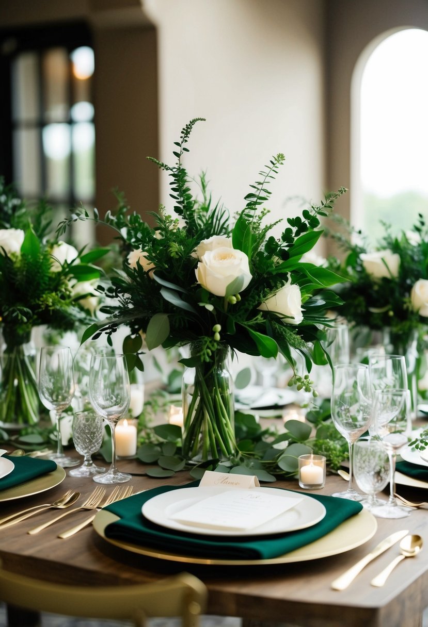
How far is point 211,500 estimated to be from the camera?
1.07 meters

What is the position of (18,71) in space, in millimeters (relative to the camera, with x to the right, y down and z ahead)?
(-1271, -1576, 4539)

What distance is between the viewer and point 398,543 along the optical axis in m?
1.01

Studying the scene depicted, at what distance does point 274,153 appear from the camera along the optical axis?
4406 mm

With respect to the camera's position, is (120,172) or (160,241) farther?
(120,172)

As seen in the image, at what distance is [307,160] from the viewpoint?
4594 millimetres

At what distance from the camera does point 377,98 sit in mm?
4750

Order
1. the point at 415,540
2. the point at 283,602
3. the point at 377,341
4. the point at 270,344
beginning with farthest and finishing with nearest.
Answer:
1. the point at 377,341
2. the point at 270,344
3. the point at 415,540
4. the point at 283,602

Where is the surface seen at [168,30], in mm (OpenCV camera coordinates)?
(-218, -1359, 3344)

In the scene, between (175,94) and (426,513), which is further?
(175,94)

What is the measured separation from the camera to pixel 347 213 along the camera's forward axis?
467 centimetres

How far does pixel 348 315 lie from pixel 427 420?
355mm

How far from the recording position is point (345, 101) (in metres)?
4.76

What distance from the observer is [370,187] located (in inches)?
191

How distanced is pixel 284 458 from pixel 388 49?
3985mm

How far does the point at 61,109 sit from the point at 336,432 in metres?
3.64

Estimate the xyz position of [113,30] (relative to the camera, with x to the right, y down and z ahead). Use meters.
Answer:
(-0.49, -1.38, 3.39)

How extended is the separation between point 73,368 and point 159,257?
31cm

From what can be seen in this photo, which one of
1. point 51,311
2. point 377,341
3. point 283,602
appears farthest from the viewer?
point 377,341

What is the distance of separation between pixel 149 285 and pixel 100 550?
54cm

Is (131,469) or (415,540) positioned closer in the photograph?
(415,540)

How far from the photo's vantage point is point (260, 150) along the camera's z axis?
4.16m

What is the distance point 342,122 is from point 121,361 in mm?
3882
